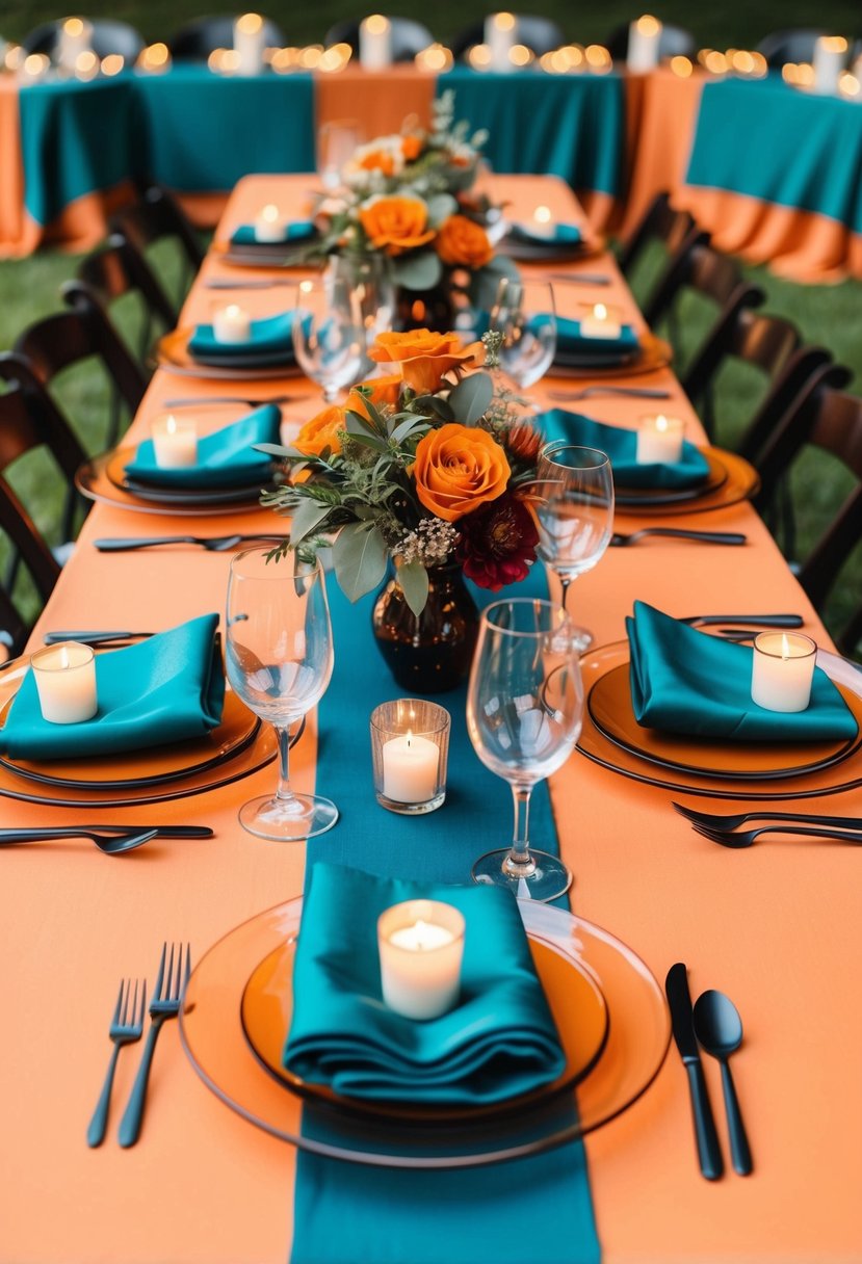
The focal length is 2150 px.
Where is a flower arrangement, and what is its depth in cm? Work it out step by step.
Pixel: (417, 472)
Edge pixels: (334, 562), (498, 335)
Size in the image = sqrt((498 - 334)^2 + (562 - 335)^2) = 280 px
Real size: about 23.9 cm
Distance from the camera = focal length * real size / size in the image = 2150 * 23.9 / 280 = 183.5 cm
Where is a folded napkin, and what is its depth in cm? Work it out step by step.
Pixel: (403, 1046)
Edge pixels: (297, 957), (563, 1055)
Size in the image = sqrt((563 - 297)^2 + (1055 - 957)^2) = 283 px
Real size: about 18.5 cm
Distance from the camera = focal length * real size / size in the image = 2150 * 18.5 / 283 = 140.5 cm
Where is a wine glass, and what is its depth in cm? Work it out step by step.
Pixel: (525, 726)
Edge pixels: (525, 597), (525, 897)
Size in the image = 897 - 597 = 300 px
Real size: about 21.7 cm
Distance from the camera = focal length * real size / size in the image = 2150 * 21.7 / 300 = 155.5 cm
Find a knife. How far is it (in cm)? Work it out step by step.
Pixel: (693, 1070)
Edge pixels: (673, 966), (715, 1178)
Size in the image = sqrt((715 - 673)^2 + (1178 - 966)^2) = 216 px
Real size: about 14.8 cm
Distance from the camera = focal length * real size / size in the image = 2150 * 14.8 / 216 = 147.3 cm
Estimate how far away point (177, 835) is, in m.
1.710
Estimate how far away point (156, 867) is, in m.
1.680
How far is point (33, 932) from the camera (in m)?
1.599
